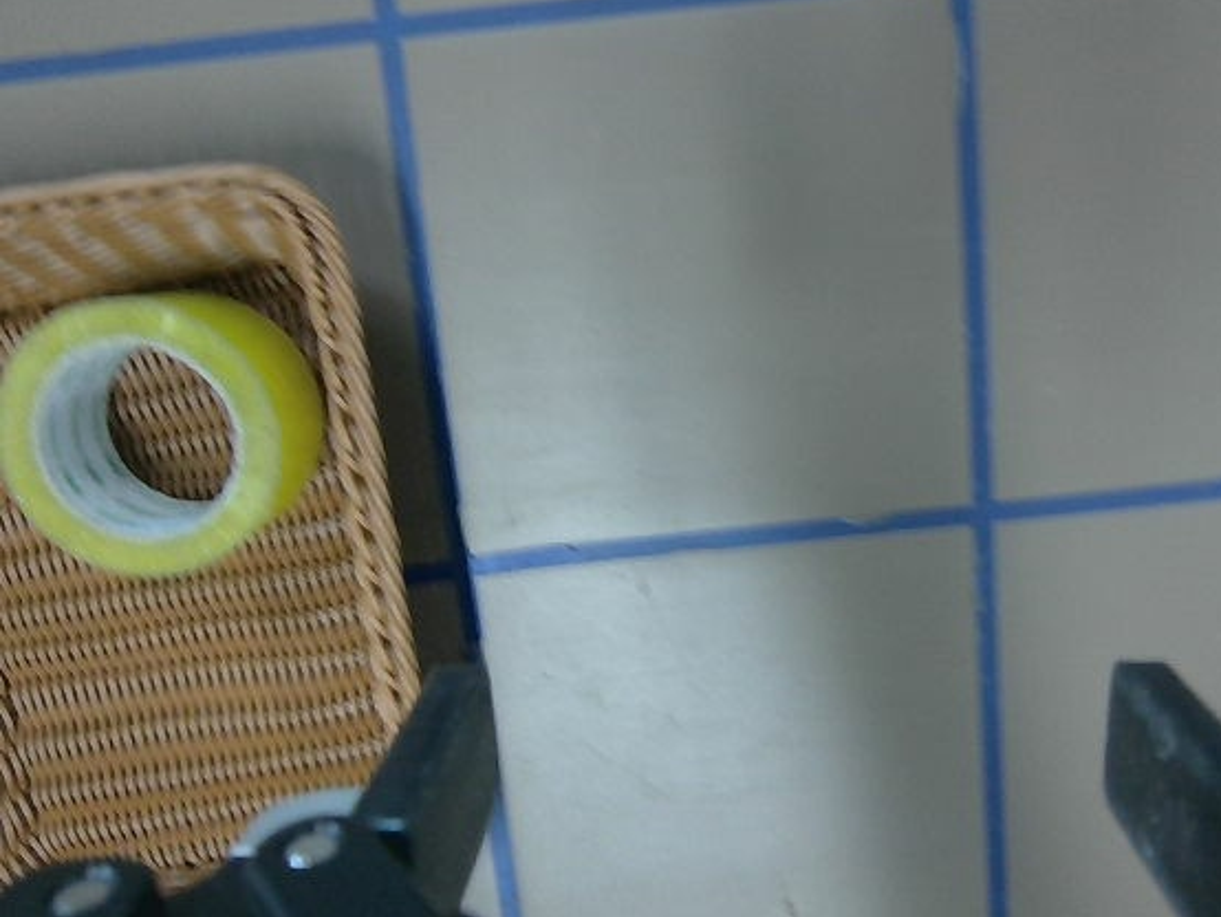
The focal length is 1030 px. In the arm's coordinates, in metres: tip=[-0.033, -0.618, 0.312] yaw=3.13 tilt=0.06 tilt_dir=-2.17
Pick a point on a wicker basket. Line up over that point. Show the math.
Wicker basket: at (168, 706)
Where the gripper would land: (741, 420)
Offset right in the image: about -0.265 m
Offset up in the image: about -0.125 m
Image right, in the arm's axes = (cos(yaw), sin(yaw)) = (cos(3.13), sin(3.13)) = (-1.000, 0.012)
Image up, in the arm's axes = (-sin(yaw), cos(yaw)) = (-0.012, -1.000)
Move = offset right * image right + offset up * image up = -0.265 * (-1.000, 0.012) + (-0.125) * (-0.012, -1.000) = (0.267, 0.122) m
New position = tip + move = (-0.033, -0.618) + (0.267, 0.122) = (0.234, -0.496) m
Length of the move = sqrt(0.267^2 + 0.122^2) = 0.294 m
Lined up to begin with (within 0.02 m)? 0.294 >= 0.02, so no
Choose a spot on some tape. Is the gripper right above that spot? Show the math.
Tape: at (67, 475)
Where the gripper would land: (741, 420)
Offset right in the image: about -0.269 m
Offset up in the image: about -0.008 m
Image right, in the arm's axes = (cos(yaw), sin(yaw)) = (cos(3.13), sin(3.13)) = (-1.000, 0.012)
Image up, in the arm's axes = (-sin(yaw), cos(yaw)) = (-0.012, -1.000)
Move = offset right * image right + offset up * image up = -0.269 * (-1.000, 0.012) + (-0.008) * (-0.012, -1.000) = (0.269, 0.005) m
New position = tip + move = (-0.033, -0.618) + (0.269, 0.005) = (0.236, -0.613) m
Length of the move = sqrt(0.269^2 + 0.005^2) = 0.269 m
Lined up (within 0.02 m)? 0.269 >= 0.02, so no
